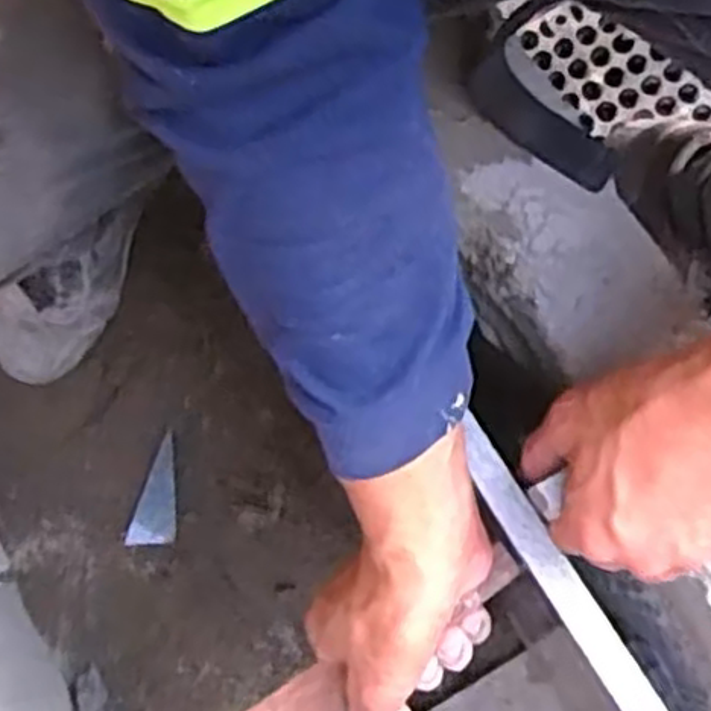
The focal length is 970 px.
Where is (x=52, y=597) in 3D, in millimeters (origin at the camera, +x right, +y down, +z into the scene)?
(-264, 212, 854)

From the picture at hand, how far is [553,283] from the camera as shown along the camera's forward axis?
0.539m

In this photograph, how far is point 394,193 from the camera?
368 mm

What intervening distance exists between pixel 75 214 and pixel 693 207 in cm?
40.5

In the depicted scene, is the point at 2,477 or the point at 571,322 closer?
the point at 571,322

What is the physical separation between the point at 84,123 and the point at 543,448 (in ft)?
0.834

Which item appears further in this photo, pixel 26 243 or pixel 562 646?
pixel 562 646

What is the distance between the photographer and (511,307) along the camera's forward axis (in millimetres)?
552

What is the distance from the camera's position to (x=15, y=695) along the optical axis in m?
0.746

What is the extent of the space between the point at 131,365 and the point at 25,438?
11.8 centimetres

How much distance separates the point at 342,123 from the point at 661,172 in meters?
0.400

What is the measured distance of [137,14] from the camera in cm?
30.8

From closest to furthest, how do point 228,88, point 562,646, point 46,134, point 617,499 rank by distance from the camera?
point 228,88 → point 46,134 → point 617,499 → point 562,646

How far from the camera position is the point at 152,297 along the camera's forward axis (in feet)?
3.002

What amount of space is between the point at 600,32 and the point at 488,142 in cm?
8.8

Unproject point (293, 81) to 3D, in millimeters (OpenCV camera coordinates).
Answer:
(-20, -91, 323)

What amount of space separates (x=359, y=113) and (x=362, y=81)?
0.038 feet

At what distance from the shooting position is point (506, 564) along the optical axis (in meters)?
0.509

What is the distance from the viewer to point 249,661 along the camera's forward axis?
0.857 meters

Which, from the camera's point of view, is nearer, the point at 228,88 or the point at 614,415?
the point at 228,88

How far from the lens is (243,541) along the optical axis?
882 mm

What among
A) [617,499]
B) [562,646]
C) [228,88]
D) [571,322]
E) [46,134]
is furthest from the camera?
[562,646]

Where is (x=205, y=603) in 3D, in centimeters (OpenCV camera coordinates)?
(-13.2, 21.9, 86.1)
